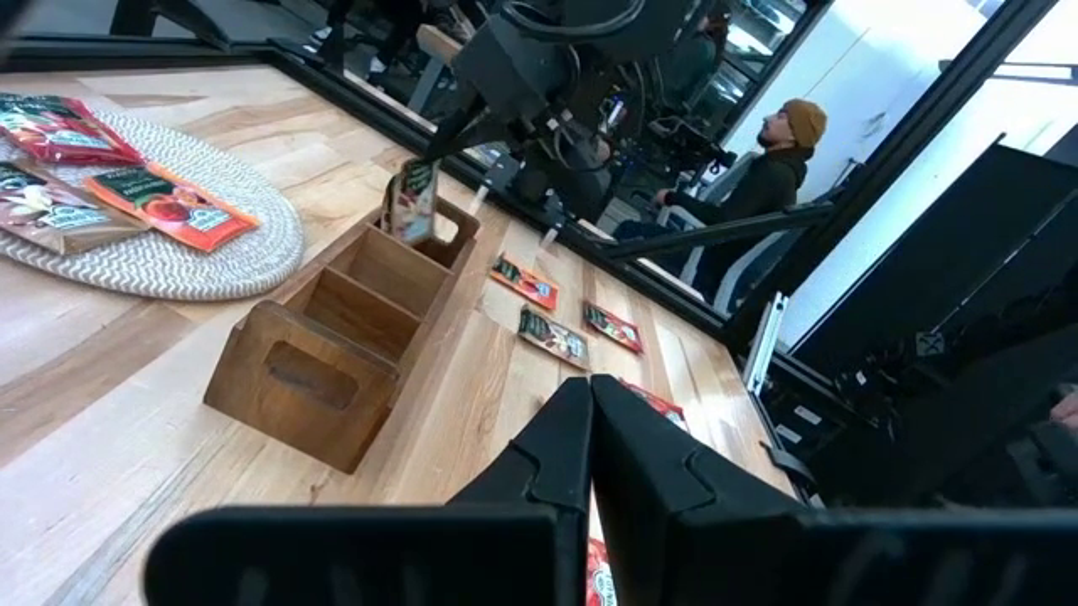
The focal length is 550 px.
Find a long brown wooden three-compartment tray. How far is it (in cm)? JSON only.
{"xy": [324, 347], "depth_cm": 23.6}
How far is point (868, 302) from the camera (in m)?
2.69
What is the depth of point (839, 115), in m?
3.45
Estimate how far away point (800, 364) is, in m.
0.86
